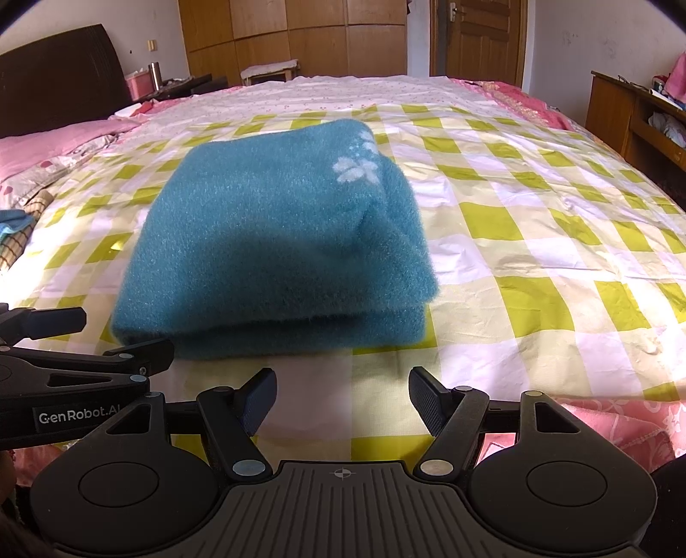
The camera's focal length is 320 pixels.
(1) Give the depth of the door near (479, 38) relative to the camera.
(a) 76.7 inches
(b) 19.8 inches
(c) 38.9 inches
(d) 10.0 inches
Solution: a
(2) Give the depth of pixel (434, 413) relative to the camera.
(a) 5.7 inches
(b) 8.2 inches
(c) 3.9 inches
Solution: c
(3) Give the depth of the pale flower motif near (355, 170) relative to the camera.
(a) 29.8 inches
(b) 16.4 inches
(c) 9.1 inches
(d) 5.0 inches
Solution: c
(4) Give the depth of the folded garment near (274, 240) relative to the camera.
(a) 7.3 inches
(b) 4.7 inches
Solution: a
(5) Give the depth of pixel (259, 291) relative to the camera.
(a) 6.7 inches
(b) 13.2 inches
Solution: a
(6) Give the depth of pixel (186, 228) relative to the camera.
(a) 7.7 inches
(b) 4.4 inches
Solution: a
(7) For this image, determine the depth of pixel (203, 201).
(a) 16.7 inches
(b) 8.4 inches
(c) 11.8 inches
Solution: b
